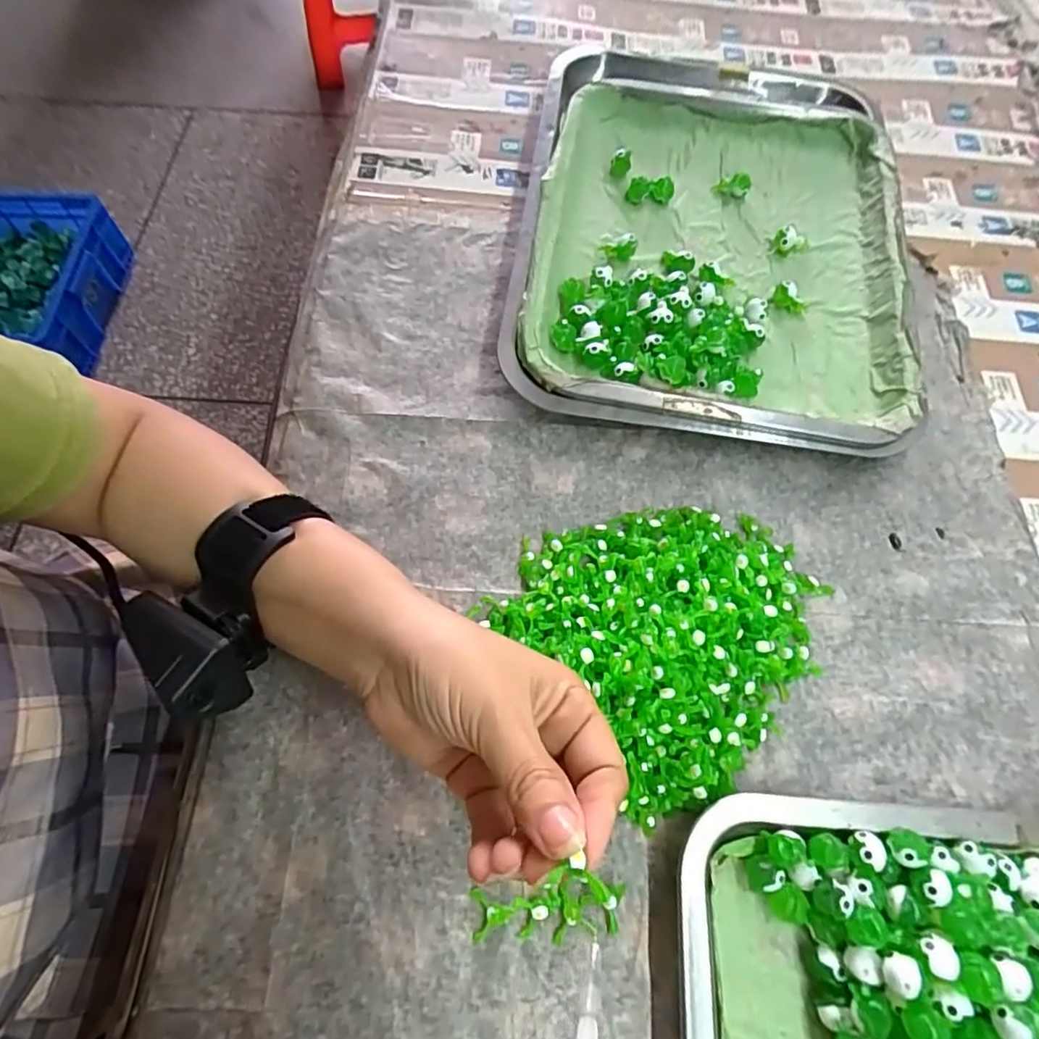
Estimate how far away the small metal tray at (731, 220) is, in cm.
41.0
